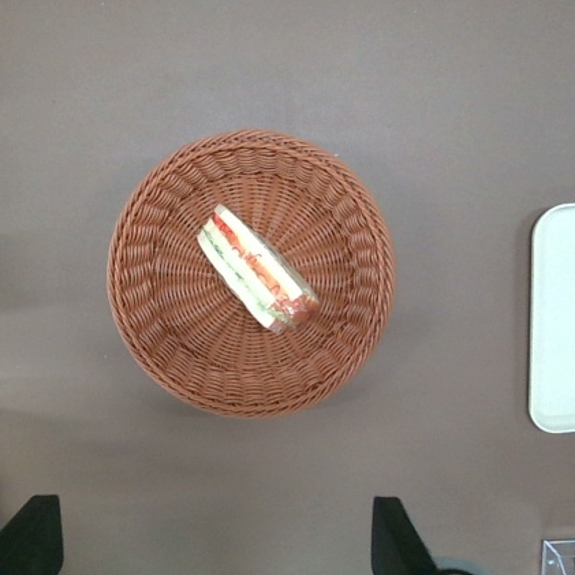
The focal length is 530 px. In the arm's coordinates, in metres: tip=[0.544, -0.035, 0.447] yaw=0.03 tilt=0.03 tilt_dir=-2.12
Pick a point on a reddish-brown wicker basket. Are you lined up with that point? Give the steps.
Reddish-brown wicker basket: at (189, 331)
Going straight down, the gripper lands at: (253, 307)
Offset right in the image ≈ -0.072 m
Offset up in the image ≈ -0.024 m
Image right, in the arm's axes = (cos(yaw), sin(yaw)) = (cos(0.03), sin(0.03)) = (1.000, 0.030)
Image up, in the arm's axes = (-sin(yaw), cos(yaw)) = (-0.030, 1.000)
Move = offset right × image right + offset up × image up = -0.072 × (1.000, 0.030) + (-0.024) × (-0.030, 1.000) = (-0.071, -0.026) m
Goal = tip + move = (0.544, -0.035) + (-0.071, -0.026) = (0.473, -0.061) m
Distance to move = √((-0.071)² + (-0.026)²) = 0.076 m
Lined up (within 0.02 m)? 0.076 ≥ 0.02, so no
